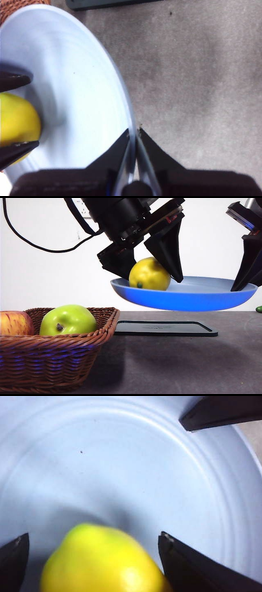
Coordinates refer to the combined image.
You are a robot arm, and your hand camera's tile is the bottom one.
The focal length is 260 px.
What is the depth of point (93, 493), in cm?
16.3
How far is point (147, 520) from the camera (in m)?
0.169
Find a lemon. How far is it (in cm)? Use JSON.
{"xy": [107, 579], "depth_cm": 9.5}
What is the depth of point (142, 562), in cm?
10.3
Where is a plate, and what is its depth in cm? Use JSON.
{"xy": [96, 437], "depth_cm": 16.9}
